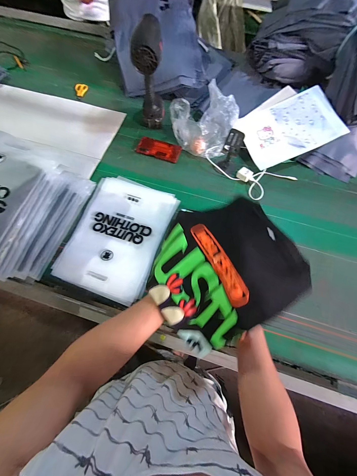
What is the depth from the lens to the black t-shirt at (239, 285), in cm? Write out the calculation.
Edges: (165, 321), (294, 243)
Actual span parallel to the image plane ≈ 26.2 cm
Span in pixels = sqrt((294 - 165)^2 + (321 - 243)^2) = 151 px
Focal length ≈ 200 px
Distance = focal length * actual span / span in pixels = 200 * 26.2 / 151 = 34.7 cm
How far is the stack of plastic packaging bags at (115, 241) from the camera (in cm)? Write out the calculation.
Edges: (136, 183), (91, 292)
Actual span parallel to the image plane ≈ 37.8 cm
Span in pixels = sqrt((136 - 91)^2 + (292 - 183)^2) = 118 px
Distance = focal length * actual span / span in pixels = 200 * 37.8 / 118 = 64.1 cm
